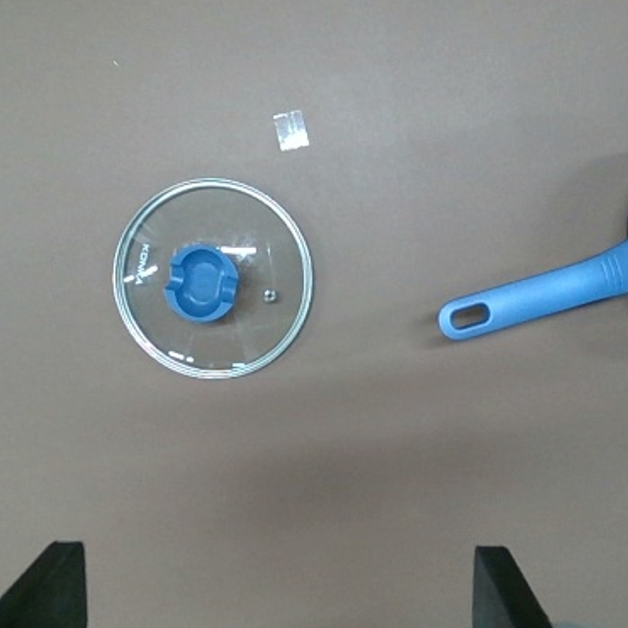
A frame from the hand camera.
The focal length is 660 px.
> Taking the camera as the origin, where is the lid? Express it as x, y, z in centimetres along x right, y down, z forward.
[-8.8, -2.5, 51.8]
